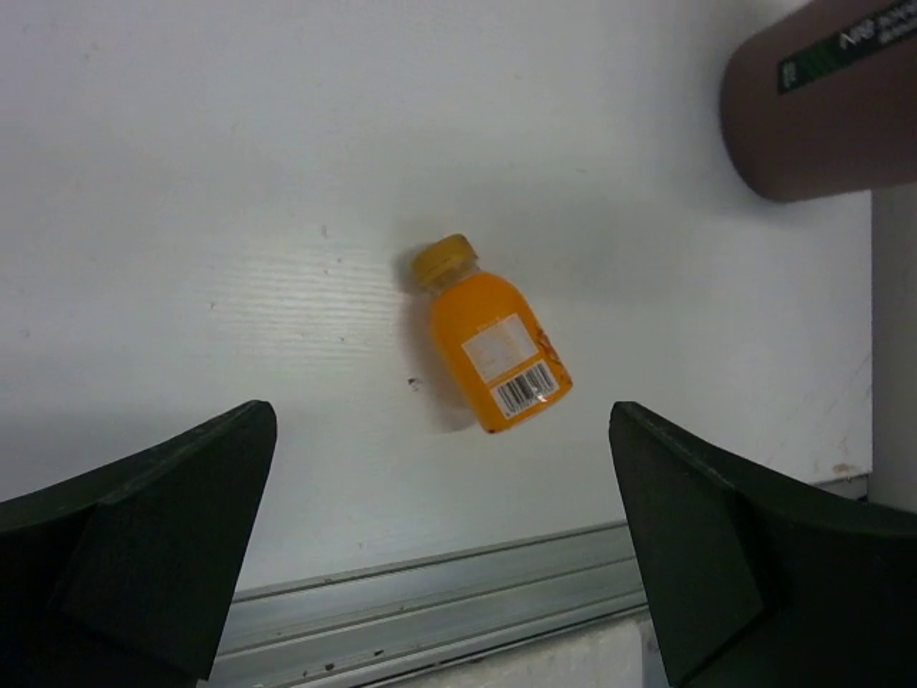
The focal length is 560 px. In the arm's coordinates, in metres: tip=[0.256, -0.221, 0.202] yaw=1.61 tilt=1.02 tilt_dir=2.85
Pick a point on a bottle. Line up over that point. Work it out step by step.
Bottle: pixel (495, 354)
Spot straight below the gripper: (298, 396)
Offset right in the image ~ 0.095 m
Offset up in the image ~ 0.022 m
Image right, in the arm's axes = (cos(yaw), sin(yaw)) = (cos(1.61), sin(1.61)) = (-0.039, 0.999)
Image up, in the arm's axes = (-sin(yaw), cos(yaw)) = (-0.999, -0.039)
Move = offset right * image right + offset up * image up = 0.095 * (-0.039, 0.999) + 0.022 * (-0.999, -0.039) = (-0.026, 0.094) m
New position = tip + move = (0.256, -0.221) + (-0.026, 0.094) = (0.230, -0.127) m
Length of the move = sqrt((-0.026)**2 + 0.094**2) = 0.098 m
Already lined up (within 0.02 m)? 0.098 >= 0.02, so no
